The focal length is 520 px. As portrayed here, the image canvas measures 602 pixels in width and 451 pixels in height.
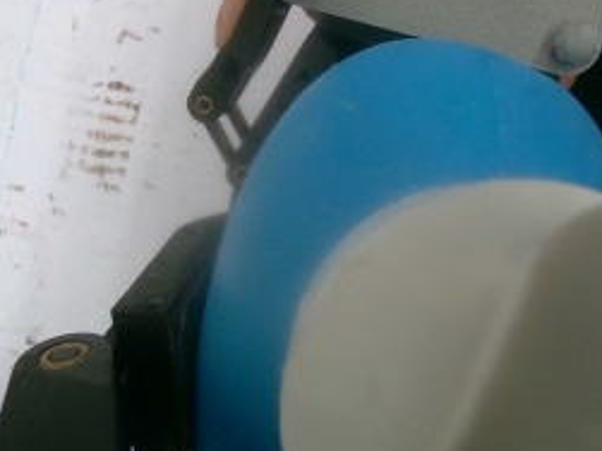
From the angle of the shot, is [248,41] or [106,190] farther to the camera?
[106,190]

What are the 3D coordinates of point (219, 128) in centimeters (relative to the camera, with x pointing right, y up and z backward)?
(-2.5, 3.0, -16.1)

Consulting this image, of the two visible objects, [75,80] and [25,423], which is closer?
[25,423]

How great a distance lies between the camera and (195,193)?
0.354 metres

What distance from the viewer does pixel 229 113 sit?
15.3 centimetres

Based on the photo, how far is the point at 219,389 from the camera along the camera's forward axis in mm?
80

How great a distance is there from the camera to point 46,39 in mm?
344

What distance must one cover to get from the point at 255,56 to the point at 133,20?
0.777 ft

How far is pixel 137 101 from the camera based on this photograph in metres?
0.349

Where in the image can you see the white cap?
(552, 349)

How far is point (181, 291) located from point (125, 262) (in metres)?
0.289

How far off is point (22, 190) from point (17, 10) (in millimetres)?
116

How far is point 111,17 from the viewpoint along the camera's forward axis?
34.4cm

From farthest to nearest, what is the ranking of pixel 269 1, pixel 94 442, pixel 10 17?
pixel 10 17 > pixel 269 1 > pixel 94 442

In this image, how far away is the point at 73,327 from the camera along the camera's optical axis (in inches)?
14.23

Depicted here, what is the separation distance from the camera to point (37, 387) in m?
0.073

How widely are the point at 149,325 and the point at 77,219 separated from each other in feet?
0.992

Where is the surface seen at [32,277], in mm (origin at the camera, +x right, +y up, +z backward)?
(-179, -34, -358)
